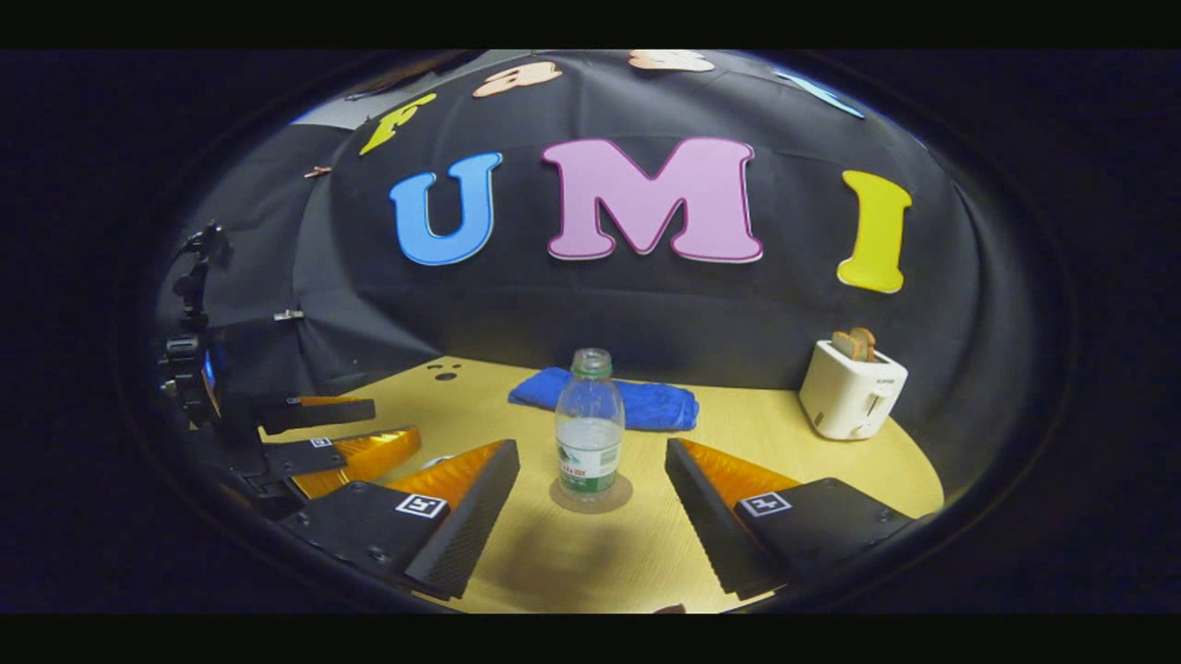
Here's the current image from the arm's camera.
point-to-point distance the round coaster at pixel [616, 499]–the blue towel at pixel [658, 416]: 17.5 centimeters
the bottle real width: 5.6 centimeters
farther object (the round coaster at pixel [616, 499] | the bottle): The round coaster
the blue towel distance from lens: 41.3 centimeters
